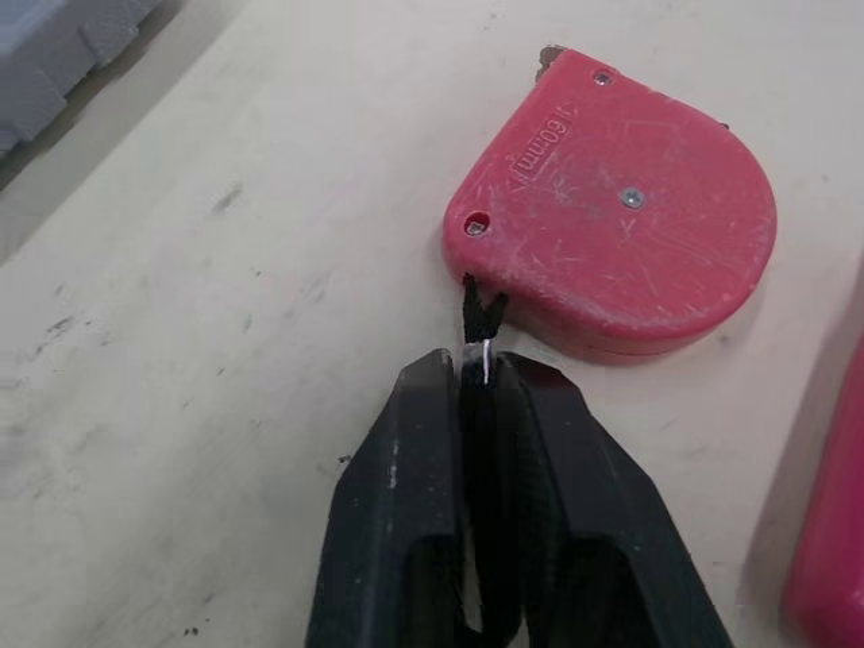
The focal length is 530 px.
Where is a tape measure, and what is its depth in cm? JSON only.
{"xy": [621, 258], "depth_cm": 9.4}
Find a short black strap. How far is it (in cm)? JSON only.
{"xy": [479, 315], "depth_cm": 9.9}
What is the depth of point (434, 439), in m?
0.072
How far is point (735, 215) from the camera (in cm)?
9.8
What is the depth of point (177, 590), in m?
0.087
